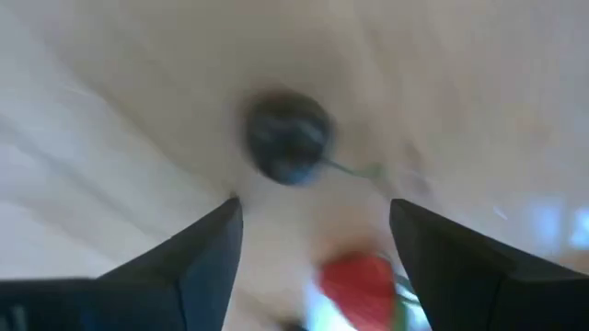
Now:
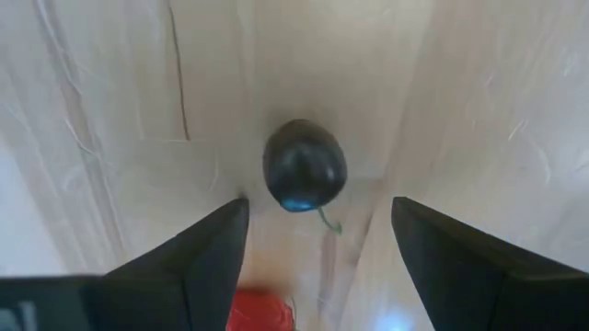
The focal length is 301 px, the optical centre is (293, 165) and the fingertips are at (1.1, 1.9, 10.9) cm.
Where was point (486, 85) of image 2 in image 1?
out of view
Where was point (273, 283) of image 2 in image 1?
[357, 244]
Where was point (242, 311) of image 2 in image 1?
[337, 281]
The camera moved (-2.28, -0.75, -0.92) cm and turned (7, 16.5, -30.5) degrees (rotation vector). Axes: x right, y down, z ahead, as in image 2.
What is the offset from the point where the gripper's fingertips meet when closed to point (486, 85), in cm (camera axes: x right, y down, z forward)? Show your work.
Same point in image 1: out of view, so can't triangulate
Depth: about 9.3 cm
Right of the camera = (x - centre x) * depth / focal length = (486 - 293) * 9.3 / 301 = 6.0 cm
Down from the camera = (y - centre y) * depth / focal length = (85 - 165) * 9.3 / 301 = -2.5 cm
From the fingertips = (right, down, depth) - fingertips = (6.0, -2.5, 9.3) - (1.1, 1.9, 10.9) = (4.9, -4.4, -1.6) cm
Is that point where the fingertips would close? no
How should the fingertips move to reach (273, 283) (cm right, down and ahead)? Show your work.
Same point in image 1: (357, 244)
Lens distortion: small
With the camera's turn undone = (357, 244) rotated by (-7, -16.5, 30.5) degrees = (213, 283)
Parallax in x = 213 - 273 = -60 px
Pixels from centre = 213 - 293 = -80 px
Depth = (focal length * move right - pixels from centre * move ahead) / parallax = (301 * (-2.28) - (-80) * (-0.92)) / (-60) = (-686.28 - 73.6) / (-60) = -759.88 / (-60) = 12.7 cm
Right of the camera = (x - centre x) * depth / focal length = (273 - 293) * 12.7 / 301 = -0.8 cm
Down from the camera = (y - centre y) * depth / focal length = (283 - 165) * 12.7 / 301 = 5.0 cm
From the fingertips = (right, down, depth) - fingertips = (-0.8, 5.0, 12.7) - (1.1, 1.9, 10.9) = (-1.9, 3.1, 1.8) cm
Is that point where the fingertips would close? no
